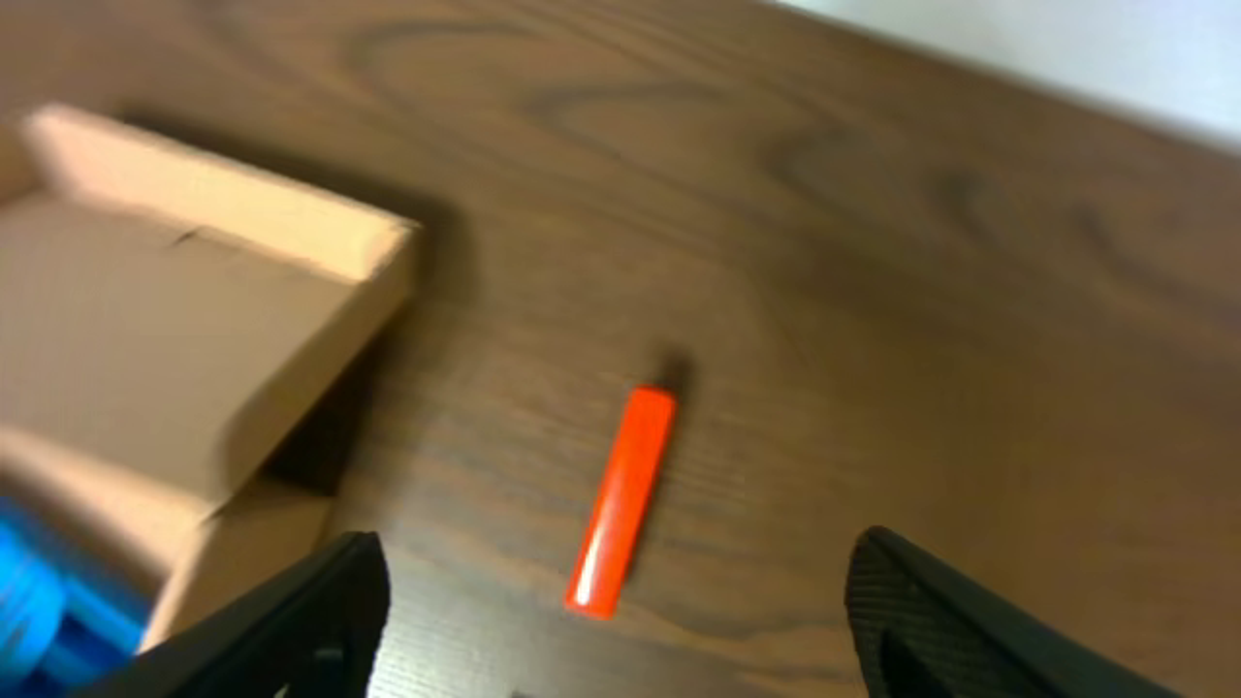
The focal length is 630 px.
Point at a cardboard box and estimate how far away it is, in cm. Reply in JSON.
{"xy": [204, 280], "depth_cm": 28.4}
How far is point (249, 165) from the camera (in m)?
0.330
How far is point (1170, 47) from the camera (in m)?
0.313
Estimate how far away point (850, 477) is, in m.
0.308
